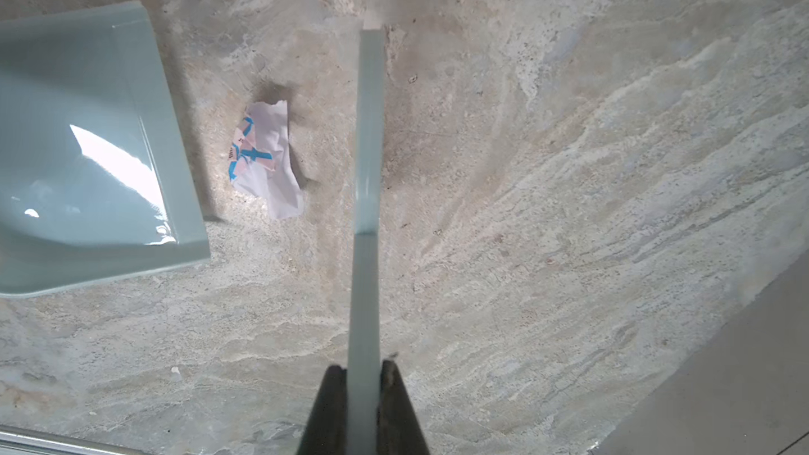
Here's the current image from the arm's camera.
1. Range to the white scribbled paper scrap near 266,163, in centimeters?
21.7 cm
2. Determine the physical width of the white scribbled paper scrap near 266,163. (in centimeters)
3.5 cm
